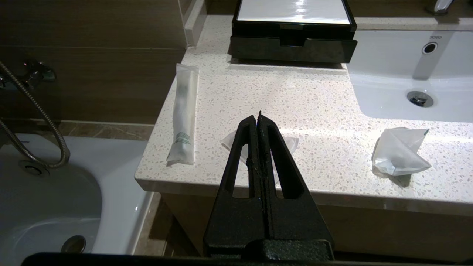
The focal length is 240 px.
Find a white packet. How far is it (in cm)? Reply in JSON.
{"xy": [181, 152], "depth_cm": 31.4}
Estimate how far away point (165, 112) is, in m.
0.38
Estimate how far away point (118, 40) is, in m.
0.50
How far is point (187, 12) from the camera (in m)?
0.48
